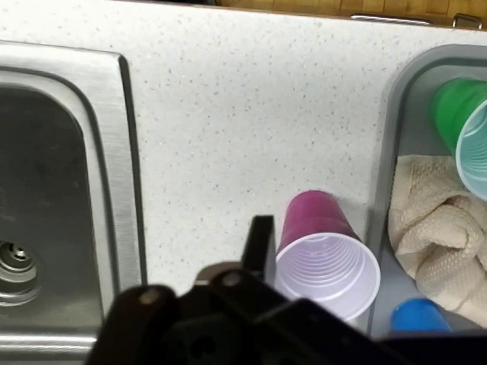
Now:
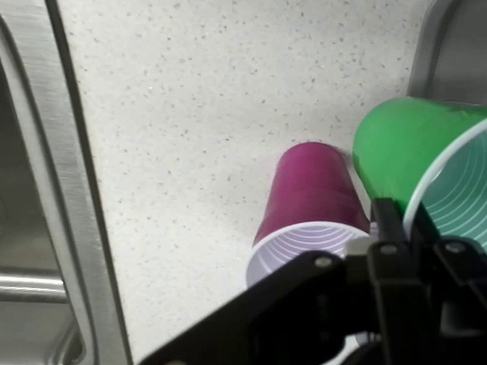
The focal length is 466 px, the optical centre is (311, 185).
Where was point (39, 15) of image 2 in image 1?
[119, 103]
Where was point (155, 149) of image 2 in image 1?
[192, 201]
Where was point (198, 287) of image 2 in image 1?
hidden
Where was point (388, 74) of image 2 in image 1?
[367, 136]
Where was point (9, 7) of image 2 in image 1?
[97, 98]
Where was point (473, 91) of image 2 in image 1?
[429, 146]
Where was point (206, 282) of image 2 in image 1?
hidden
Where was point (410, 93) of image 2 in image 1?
[384, 148]
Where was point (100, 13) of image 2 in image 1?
[160, 100]
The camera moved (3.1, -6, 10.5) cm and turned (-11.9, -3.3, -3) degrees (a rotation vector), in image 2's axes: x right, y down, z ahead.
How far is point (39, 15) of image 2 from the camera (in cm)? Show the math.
Same point in image 1: (119, 103)
Lens distortion: small
With the camera's turn undone = (119, 103) rotated by (11.9, 3.3, 3) degrees = (146, -9)
Disparity in x = 146 - 39 = 107 px
Pixels from centre = 146 - 311 = -165 px
Depth = (focal length * move right - pixels from centre * move ahead) / disparity = (466 * 3.1 - (-165) * 10.5) / 107 = (1444.6 - (-1732.5)) / 107 = 3177.1 / 107 = 29.7 cm
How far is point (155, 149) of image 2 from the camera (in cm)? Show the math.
Same point in image 1: (192, 201)
Lens distortion: small
With the camera's turn undone = (192, 201) rotated by (11.9, 3.3, 3) degrees = (221, 98)
Disparity in x = 221 - 155 = 66 px
Pixels from centre = 221 - 311 = -90 px
Depth = (focal length * move right - pixels from centre * move ahead) / disparity = (466 * 3.1 - (-90) * 10.5) / 66 = (1444.6 - (-945)) / 66 = 2389.6 / 66 = 36.2 cm
